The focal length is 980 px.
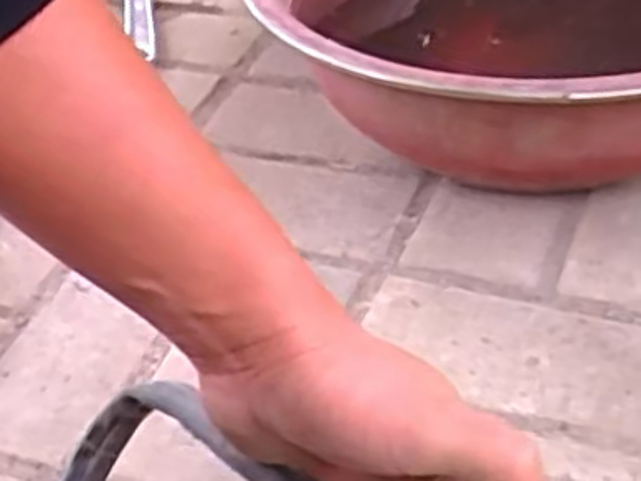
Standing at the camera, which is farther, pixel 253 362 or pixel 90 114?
pixel 253 362

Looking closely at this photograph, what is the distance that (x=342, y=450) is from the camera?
12.26 inches

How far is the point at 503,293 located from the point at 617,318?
69 mm

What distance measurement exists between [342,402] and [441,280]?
0.313m

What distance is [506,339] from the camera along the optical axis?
0.561m

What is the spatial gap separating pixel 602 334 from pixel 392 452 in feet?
0.951

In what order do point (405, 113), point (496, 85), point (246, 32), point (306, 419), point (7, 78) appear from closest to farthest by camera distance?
point (7, 78) < point (306, 419) < point (496, 85) < point (405, 113) < point (246, 32)

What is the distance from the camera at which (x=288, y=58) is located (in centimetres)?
81.7

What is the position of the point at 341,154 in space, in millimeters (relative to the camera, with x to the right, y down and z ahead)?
(15, -62, 713)

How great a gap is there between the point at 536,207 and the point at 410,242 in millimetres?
89

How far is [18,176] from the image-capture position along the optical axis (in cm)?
29.6

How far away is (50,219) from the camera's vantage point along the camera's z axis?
0.997 ft

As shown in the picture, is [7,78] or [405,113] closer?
[7,78]

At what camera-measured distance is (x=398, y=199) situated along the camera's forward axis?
0.675 m

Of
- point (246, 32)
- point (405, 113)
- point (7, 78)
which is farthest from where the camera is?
point (246, 32)

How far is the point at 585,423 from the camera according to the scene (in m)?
0.512

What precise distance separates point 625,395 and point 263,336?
0.924ft

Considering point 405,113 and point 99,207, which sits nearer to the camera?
point 99,207

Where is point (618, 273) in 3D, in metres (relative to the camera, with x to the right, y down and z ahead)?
(0.181, 0.020, 0.591)

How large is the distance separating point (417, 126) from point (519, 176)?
7.5 cm

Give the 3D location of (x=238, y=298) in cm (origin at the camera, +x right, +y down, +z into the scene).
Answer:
(-2.6, 1.9, 31.8)

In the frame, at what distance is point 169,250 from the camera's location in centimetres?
30.9

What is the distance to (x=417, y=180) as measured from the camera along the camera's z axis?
2.254 feet
